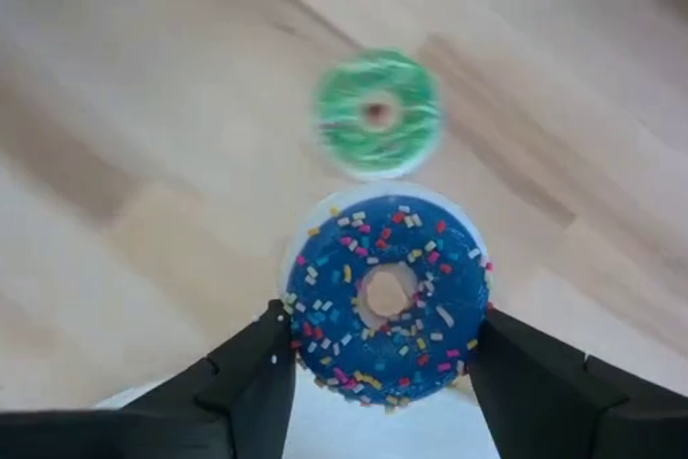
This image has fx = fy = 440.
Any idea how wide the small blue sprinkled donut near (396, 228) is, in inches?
1.7 inches.
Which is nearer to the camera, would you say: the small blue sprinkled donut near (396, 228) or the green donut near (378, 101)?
The small blue sprinkled donut.
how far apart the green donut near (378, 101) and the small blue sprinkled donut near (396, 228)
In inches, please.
3.3 inches.
